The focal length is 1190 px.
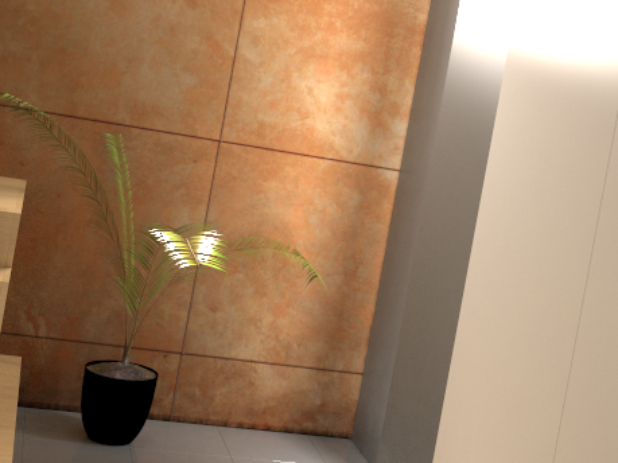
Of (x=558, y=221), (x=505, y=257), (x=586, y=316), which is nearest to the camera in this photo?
(x=586, y=316)

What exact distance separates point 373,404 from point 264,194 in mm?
1005

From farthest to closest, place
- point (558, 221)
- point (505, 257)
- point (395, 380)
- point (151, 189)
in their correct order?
point (151, 189) → point (395, 380) → point (505, 257) → point (558, 221)

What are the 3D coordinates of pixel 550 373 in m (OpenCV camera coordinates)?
(0.61, 0.36, 3.02)

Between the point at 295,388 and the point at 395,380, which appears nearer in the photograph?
the point at 395,380

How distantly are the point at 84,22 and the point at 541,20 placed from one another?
2.20 m

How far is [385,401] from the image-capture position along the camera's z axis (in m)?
4.98

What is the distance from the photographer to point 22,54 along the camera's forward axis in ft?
15.9

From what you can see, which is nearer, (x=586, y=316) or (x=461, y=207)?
(x=586, y=316)

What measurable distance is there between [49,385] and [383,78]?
75.0 inches

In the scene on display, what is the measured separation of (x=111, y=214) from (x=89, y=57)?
2.15 ft

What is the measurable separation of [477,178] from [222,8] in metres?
1.49

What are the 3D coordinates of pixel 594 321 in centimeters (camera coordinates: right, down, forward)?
(68, 21, 283)

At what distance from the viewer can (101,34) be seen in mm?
4901

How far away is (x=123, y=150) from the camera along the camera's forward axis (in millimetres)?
4888

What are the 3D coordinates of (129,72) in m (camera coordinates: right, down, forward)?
(-0.74, -0.66, 4.95)

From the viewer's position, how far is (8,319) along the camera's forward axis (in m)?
5.00

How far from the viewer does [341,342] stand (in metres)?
5.32

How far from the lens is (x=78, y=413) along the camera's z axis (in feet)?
16.7

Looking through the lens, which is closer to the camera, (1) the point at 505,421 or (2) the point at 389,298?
(1) the point at 505,421

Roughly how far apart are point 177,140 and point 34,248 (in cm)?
72

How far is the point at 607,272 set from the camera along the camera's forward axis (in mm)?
2792

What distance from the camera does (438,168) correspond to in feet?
14.3
